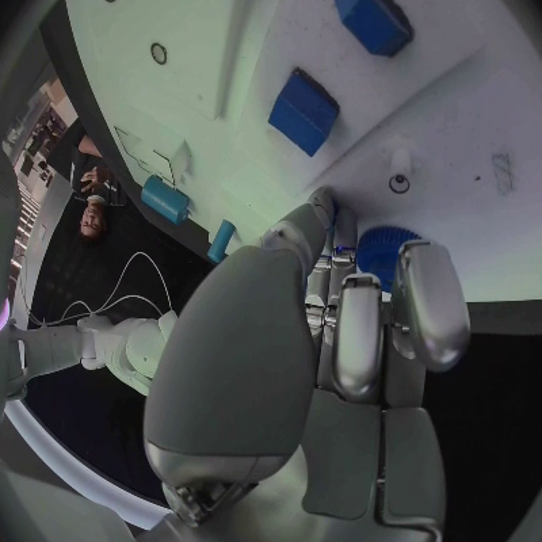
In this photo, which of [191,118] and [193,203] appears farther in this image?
[193,203]

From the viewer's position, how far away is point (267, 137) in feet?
0.29

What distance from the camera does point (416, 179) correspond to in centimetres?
7.2

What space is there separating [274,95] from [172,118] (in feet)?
0.33

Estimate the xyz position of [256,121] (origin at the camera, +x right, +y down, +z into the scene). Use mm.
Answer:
(-8, -61, 84)

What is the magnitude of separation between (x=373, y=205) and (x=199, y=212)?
0.737 ft

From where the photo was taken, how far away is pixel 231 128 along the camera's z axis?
0.354 feet

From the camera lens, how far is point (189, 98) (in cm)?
8.9

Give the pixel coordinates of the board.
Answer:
(225, 34)

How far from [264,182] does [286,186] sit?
0.03 metres

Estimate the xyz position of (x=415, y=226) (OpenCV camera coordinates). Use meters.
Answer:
(0.091, -0.023, 0.095)

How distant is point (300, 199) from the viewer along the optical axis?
0.436ft

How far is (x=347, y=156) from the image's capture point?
0.09 meters

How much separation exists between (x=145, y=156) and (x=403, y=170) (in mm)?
205

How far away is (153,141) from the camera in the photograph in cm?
12.6

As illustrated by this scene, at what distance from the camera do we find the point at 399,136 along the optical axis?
0.06 metres

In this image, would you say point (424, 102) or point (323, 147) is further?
point (323, 147)

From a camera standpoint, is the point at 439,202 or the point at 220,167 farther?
the point at 220,167
